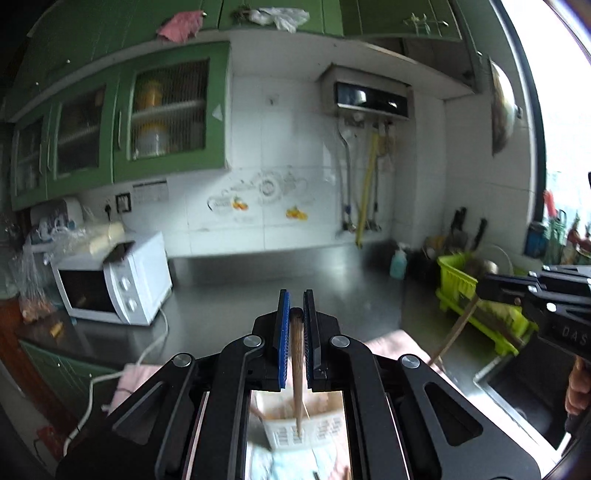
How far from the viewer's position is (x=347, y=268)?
43.47 inches

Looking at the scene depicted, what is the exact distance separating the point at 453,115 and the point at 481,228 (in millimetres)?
566

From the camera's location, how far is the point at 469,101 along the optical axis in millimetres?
681

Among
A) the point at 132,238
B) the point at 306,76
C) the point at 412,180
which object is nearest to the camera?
the point at 132,238

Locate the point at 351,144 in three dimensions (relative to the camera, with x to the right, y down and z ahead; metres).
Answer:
(0.246, -0.430, 0.960)

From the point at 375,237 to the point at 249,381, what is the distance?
44.25 inches

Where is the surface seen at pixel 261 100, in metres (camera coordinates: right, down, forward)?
(-0.153, -0.585, 0.825)

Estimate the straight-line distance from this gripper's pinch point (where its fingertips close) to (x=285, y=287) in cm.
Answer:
82.0

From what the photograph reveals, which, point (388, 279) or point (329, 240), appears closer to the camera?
point (388, 279)

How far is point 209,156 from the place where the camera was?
1.838 ft

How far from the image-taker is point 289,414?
27.0cm

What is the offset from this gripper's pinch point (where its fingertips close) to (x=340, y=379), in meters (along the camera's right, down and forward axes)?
(0.015, 0.012, -0.066)

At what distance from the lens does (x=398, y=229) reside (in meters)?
1.078

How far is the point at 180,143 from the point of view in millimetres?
619

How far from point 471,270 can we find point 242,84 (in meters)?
1.155

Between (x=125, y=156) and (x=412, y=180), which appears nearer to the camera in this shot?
(x=125, y=156)

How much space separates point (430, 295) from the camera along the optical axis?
80.5cm

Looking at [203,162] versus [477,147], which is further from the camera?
[477,147]

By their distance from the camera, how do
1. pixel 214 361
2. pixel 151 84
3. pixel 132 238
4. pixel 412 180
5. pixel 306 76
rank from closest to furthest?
pixel 214 361, pixel 151 84, pixel 132 238, pixel 306 76, pixel 412 180

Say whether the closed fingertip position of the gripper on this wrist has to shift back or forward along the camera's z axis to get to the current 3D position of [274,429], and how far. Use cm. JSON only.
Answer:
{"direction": "forward", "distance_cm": 10.5}

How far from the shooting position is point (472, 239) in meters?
0.826

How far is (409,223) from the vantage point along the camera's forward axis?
99.2cm

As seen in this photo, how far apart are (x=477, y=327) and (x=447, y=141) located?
873 mm

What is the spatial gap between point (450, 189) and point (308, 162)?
719 mm

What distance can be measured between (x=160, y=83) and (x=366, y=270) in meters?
1.166

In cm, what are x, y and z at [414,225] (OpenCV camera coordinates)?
(54.6, -6.5, 96.8)

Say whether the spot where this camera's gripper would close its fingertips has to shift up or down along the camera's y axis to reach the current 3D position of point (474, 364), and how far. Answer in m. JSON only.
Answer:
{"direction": "down", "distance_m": 0.316}
